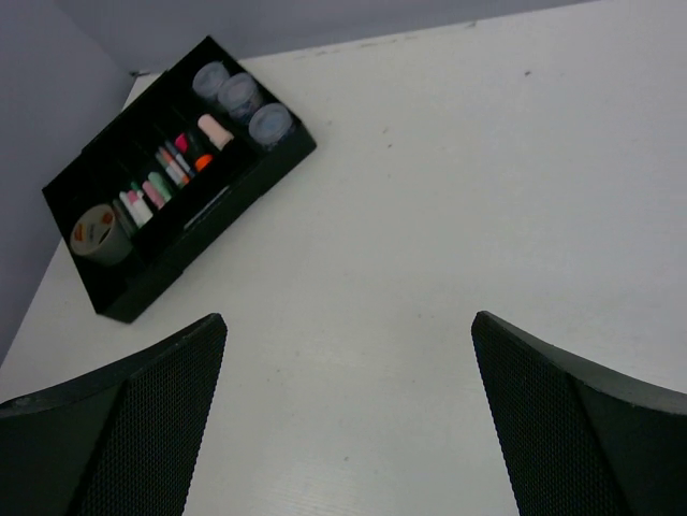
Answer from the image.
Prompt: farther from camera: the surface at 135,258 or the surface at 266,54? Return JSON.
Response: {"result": "surface at 266,54"}

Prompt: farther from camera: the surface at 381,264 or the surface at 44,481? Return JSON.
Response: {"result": "surface at 381,264"}

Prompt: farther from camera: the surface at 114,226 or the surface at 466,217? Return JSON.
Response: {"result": "surface at 114,226"}

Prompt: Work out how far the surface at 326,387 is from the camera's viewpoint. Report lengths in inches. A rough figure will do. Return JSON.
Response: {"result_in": 18}

